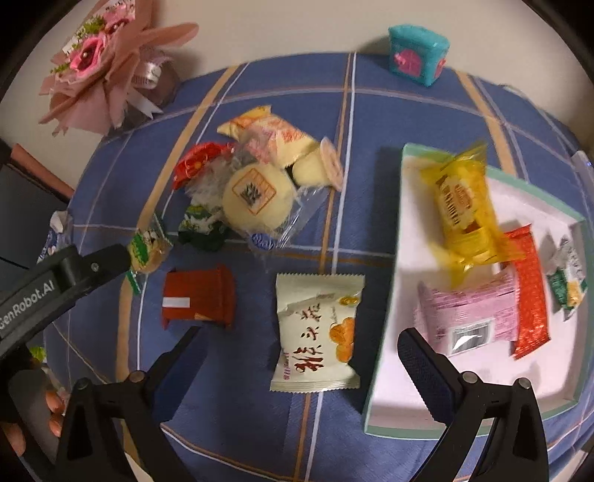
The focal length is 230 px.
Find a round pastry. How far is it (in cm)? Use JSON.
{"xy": [256, 202], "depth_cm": 15.8}
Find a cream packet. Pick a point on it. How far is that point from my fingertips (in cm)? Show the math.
Where the fingertips would meet: pixel (302, 324), depth ~ 12.9 cm
Cream packet: pixel (319, 330), depth ~ 15.3 cm
Ahead = object depth - fingertip depth = 15.3 - 12.9 = 2.4 cm
Right of the fingertips ~ 1.2 cm
Down from the fingertips ~ 1.2 cm
Distance = sqrt(ahead**2 + right**2 + down**2) = sqrt(2.4**2 + 1.2**2 + 1.2**2) = 2.9 cm
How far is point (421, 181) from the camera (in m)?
0.18
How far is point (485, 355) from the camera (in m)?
0.14
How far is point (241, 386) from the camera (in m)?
0.17
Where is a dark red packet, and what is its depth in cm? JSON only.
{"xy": [199, 297], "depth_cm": 17.0}
